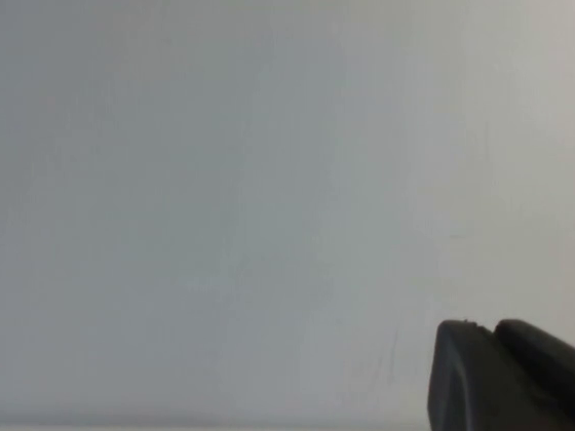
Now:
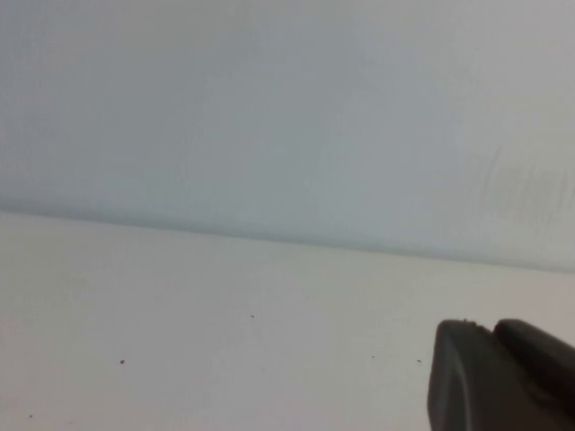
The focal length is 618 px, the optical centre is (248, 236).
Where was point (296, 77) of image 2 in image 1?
[218, 281]
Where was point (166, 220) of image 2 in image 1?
[100, 419]
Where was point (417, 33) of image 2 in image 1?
[321, 240]
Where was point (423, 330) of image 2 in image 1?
out of view
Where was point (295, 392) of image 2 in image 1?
out of view
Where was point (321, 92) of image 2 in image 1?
[242, 293]
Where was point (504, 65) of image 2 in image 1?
[400, 263]
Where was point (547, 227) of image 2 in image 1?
hidden
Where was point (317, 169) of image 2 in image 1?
[244, 361]
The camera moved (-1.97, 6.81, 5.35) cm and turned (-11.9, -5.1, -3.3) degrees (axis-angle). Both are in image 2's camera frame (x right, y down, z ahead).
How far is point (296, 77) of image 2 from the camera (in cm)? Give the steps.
In image 1: (218, 281)
Lens distortion: small
Corrected for the turn = (218, 281) rotated by (11.9, 5.1, 3.3) degrees = (274, 152)
Parallax in y = 152 − 77 = 75 px
Pixels from centre = 152 − 236 = -84 px
Depth = (focal length × move down − pixels from centre × move ahead) ÷ parallax = (618 × 6.81 − (-84) × 5.35) ÷ 75 = (4208.58 − (-449.4)) ÷ 75 = 4657.98 ÷ 75 = 62.1 cm
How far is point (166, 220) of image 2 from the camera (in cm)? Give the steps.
In image 1: (100, 419)
Lens distortion: small
Corrected for the turn = (100, 419) rotated by (11.9, 5.1, 3.3) degrees = (155, 277)
Parallax in y = 277 − 220 = 57 px
Pixels from centre = 277 − 236 = 41 px
Depth = (focal length × move down − pixels from centre × move ahead) ÷ parallax = (618 × 6.81 − 41 × 5.35) ÷ 57 = (4208.58 − 219.35) ÷ 57 = 3989.23 ÷ 57 = 70.0 cm
